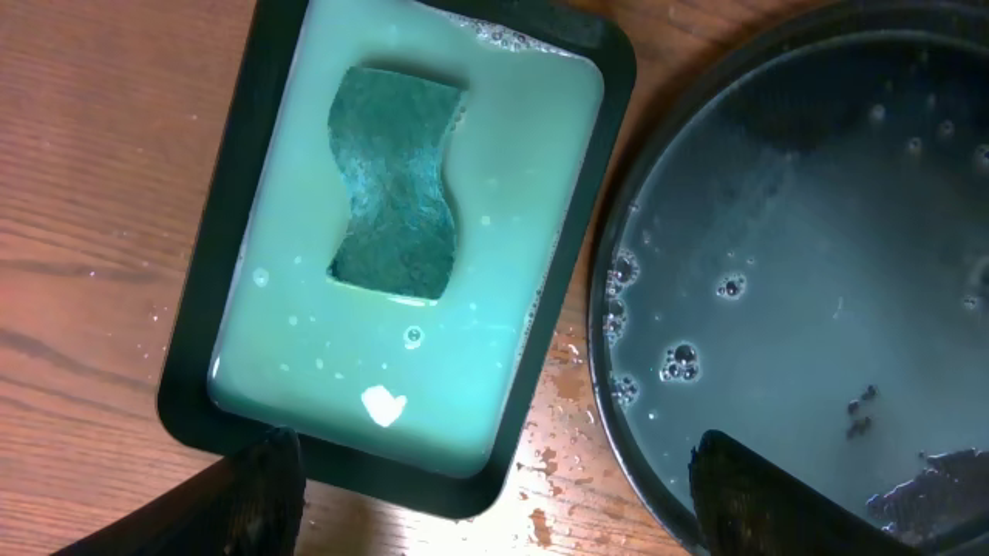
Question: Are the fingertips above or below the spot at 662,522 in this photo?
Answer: above

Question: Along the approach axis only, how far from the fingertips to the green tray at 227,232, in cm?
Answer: roughly 18.4 cm

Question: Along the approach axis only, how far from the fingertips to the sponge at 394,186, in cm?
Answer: roughly 18.4 cm

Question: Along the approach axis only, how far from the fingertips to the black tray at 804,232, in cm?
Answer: roughly 20.8 cm

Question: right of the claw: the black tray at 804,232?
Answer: yes

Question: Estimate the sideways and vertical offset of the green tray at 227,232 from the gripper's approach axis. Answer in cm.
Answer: left by 14.7 cm, down by 2.5 cm

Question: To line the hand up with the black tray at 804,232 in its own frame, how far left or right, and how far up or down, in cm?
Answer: right by 18.2 cm, down by 3.3 cm

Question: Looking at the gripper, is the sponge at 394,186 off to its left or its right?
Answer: left

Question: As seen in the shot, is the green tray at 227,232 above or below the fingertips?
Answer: above

